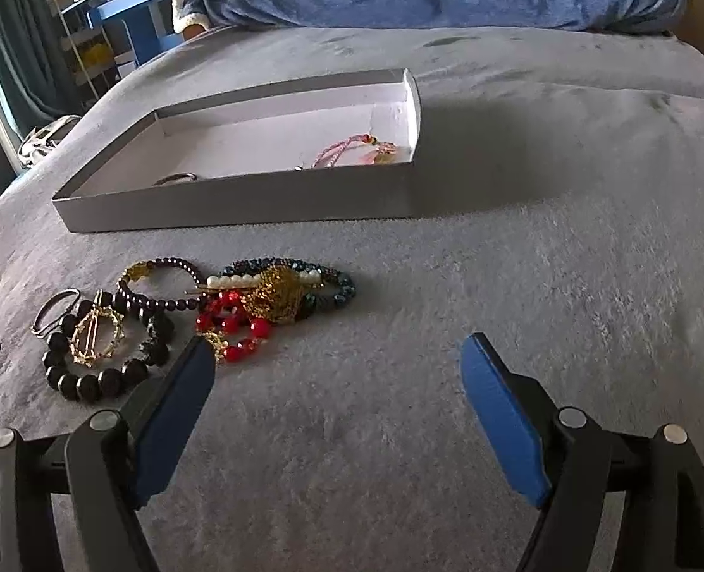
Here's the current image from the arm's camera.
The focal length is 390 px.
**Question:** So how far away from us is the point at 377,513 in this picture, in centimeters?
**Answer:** I'd estimate 11.6cm.

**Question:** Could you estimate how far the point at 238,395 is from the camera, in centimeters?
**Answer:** 15.6cm from the camera.

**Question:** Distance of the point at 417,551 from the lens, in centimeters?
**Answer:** The depth is 10.4cm.

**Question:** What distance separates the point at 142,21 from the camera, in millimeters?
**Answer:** Maybe 1410mm.

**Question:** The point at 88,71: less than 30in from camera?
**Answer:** nope

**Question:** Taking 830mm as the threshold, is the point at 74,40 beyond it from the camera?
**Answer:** yep

